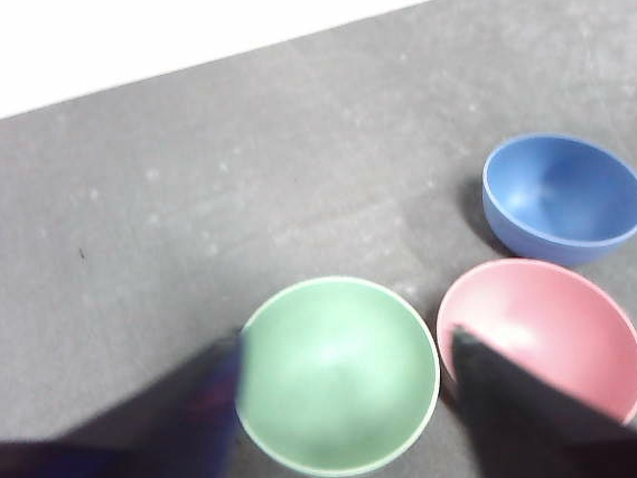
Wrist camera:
How far must the end effector move forward until its tips are level with the green bowl near (340, 383), in cm?
Approximately 25.1cm.
Is the green bowl near (340, 383) left or right of the gripper, and by how much, in cm?
0.6cm to the left.
